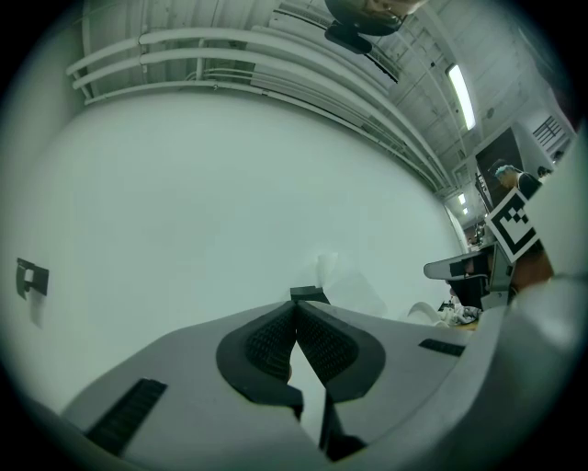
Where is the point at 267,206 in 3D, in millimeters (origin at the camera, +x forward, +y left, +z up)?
(505, 96, 103)

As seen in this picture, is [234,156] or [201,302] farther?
[234,156]

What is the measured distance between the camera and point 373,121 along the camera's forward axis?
1.23 metres

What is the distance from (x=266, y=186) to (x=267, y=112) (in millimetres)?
782

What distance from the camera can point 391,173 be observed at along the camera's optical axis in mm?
1267

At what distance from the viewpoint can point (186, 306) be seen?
293 mm

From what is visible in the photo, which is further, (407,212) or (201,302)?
(407,212)

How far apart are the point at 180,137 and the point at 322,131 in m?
1.04

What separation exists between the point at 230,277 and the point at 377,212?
86.5 centimetres

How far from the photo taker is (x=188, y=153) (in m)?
0.47

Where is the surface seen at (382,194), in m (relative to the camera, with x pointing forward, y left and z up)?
(0.931, -0.676, 0.302)

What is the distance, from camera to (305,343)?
0.301 feet

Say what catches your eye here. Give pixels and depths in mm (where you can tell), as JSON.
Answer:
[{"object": "evenly lit wall", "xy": [230, 201], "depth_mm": 455}, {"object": "ceiling strip light", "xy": [460, 91]}]

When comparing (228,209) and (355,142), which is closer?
(228,209)

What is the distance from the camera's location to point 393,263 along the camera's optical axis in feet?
2.20

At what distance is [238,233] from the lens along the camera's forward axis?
0.42 meters

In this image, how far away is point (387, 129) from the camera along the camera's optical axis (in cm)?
129.3

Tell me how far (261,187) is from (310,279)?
39.4cm
